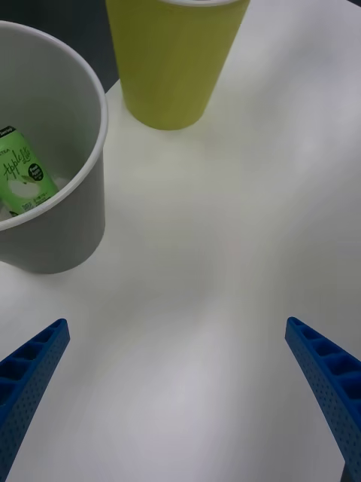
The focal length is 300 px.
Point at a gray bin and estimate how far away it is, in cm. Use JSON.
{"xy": [53, 219], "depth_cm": 24.2}
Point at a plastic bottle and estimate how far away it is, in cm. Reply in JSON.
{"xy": [22, 177], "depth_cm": 32.4}
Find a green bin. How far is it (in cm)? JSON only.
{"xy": [177, 61], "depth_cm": 38.5}
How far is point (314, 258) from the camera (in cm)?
47.9
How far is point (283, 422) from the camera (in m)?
0.39
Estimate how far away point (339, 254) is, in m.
0.49
